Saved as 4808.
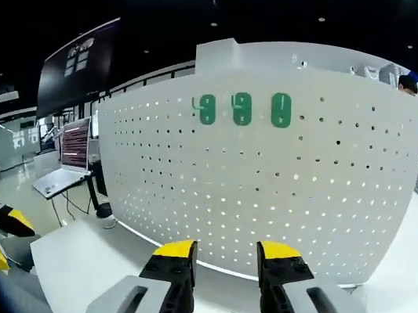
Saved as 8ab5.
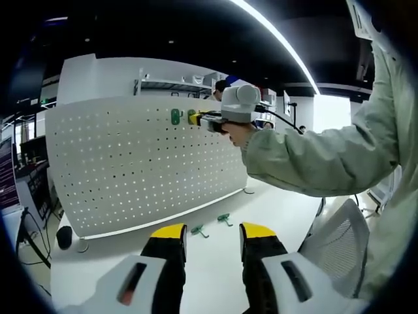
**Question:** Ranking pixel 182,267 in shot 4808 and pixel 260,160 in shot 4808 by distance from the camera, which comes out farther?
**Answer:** Pixel 260,160 in shot 4808

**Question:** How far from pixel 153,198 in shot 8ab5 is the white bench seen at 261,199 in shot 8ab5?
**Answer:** 0.414 m

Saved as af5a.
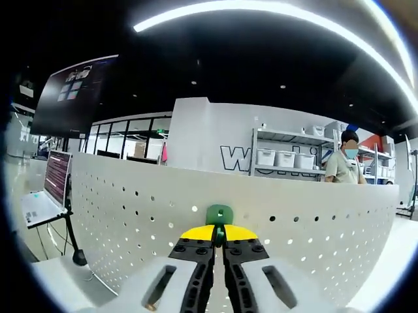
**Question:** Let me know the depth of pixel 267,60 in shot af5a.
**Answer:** 1.636 m

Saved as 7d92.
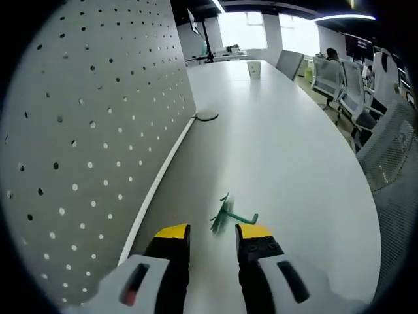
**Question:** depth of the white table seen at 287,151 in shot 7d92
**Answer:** 0.196 m

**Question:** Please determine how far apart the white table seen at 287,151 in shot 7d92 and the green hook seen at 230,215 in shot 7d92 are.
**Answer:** 0.137 m

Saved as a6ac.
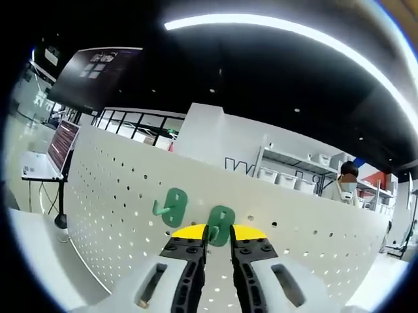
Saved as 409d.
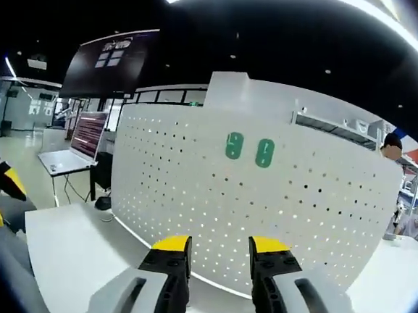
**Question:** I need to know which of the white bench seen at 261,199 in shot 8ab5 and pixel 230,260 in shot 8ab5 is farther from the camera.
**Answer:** The white bench seen at 261,199 in shot 8ab5

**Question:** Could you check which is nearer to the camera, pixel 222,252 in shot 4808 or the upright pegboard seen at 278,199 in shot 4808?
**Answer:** The upright pegboard seen at 278,199 in shot 4808

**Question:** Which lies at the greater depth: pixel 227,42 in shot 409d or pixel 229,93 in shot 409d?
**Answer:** Pixel 229,93 in shot 409d

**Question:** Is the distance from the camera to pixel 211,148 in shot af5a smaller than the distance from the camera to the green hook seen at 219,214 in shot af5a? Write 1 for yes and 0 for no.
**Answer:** 0

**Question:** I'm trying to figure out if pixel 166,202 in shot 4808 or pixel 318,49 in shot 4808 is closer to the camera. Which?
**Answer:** Pixel 166,202 in shot 4808

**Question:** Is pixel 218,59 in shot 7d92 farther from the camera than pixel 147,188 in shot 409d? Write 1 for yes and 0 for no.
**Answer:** 1

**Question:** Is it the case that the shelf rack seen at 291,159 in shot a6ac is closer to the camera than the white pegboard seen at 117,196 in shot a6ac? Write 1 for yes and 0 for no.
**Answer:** 0

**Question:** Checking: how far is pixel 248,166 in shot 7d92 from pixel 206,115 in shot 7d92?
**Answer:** 0.187 m

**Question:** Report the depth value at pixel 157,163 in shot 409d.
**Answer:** 0.322 m

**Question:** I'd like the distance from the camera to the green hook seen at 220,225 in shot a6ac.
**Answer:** 0.121 m

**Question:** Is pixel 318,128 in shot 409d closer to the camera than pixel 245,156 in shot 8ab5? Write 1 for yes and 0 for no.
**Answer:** 0

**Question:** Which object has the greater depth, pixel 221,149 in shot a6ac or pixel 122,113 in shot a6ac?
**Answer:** Pixel 122,113 in shot a6ac

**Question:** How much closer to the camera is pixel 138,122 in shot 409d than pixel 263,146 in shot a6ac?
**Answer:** 1.649 m

